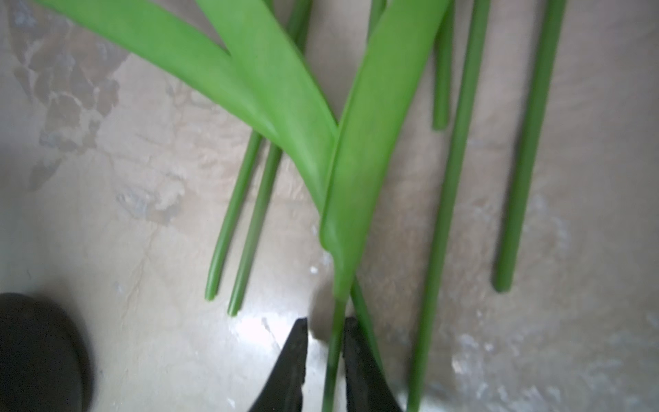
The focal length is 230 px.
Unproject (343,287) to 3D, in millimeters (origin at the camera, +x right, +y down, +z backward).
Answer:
(6, 29, -85)

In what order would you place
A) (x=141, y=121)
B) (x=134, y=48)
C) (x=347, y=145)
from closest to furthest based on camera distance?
(x=347, y=145) → (x=134, y=48) → (x=141, y=121)

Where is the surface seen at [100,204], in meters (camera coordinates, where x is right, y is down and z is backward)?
(-0.127, 0.001, -0.131)

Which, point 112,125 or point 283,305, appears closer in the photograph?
point 283,305

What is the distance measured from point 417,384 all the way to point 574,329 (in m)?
0.06

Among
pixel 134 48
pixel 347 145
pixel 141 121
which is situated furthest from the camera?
pixel 141 121

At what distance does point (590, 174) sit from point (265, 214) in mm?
118

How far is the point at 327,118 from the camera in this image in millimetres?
77

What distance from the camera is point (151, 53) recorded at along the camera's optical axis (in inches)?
3.71

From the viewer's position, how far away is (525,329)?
83 millimetres

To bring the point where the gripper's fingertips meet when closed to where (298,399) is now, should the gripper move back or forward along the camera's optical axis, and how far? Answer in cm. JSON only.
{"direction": "back", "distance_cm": 3.0}

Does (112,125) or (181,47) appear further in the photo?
(112,125)

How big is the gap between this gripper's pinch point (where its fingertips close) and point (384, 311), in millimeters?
26

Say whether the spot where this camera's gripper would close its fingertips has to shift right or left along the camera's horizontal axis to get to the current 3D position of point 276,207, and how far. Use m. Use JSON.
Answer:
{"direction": "left", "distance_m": 0.021}

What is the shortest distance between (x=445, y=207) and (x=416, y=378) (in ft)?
0.21

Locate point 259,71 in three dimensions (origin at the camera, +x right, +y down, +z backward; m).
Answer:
(-0.023, -0.042, -0.079)

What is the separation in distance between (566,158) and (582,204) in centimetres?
1.5

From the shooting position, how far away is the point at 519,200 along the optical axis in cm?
7.9

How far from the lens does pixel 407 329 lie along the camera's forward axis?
0.09 meters

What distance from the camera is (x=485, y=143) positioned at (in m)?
0.08

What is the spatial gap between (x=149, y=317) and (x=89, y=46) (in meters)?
0.14

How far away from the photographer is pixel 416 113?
0.09m

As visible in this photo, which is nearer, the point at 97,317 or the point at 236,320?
the point at 236,320

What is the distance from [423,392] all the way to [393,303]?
0.114 feet

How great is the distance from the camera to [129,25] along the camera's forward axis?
3.65 inches

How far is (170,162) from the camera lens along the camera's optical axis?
0.385 feet

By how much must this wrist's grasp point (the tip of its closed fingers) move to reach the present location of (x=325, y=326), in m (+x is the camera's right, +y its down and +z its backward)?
(0.001, 0.000, -0.007)
